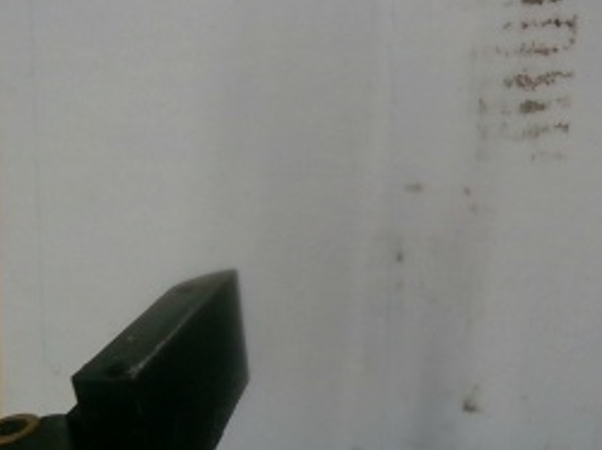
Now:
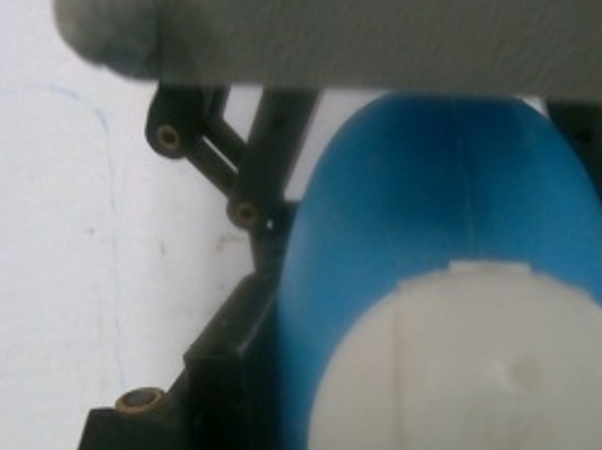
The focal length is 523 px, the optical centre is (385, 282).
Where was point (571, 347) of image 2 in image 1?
out of view
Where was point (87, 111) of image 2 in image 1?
out of view
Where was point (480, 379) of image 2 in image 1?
out of view
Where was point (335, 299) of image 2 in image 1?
out of view
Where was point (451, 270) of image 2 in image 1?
out of view
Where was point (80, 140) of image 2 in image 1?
out of view
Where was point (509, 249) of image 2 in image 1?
out of view
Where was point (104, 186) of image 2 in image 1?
out of view
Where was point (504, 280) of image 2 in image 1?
out of view
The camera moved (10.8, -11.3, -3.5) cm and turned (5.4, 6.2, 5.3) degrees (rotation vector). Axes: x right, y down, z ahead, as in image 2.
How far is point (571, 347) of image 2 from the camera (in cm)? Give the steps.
In image 1: out of view, so can't triangulate
Depth by eye ≈ 5.9 cm
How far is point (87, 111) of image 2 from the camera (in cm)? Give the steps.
In image 1: out of view, so can't triangulate
Depth by eye ≈ 26.8 cm
